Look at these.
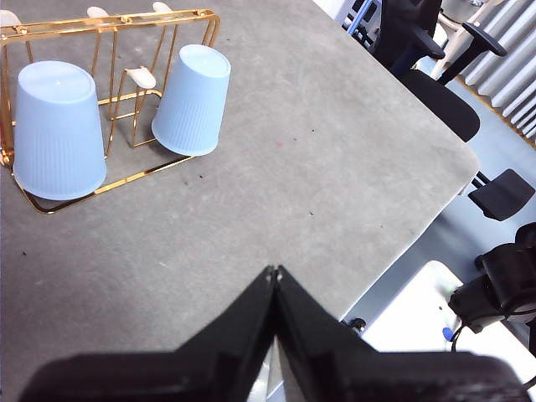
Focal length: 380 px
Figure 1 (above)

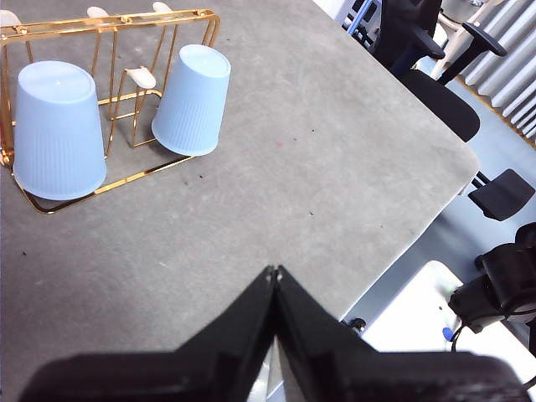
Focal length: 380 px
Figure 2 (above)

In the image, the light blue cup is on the left.
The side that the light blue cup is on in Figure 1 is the left.
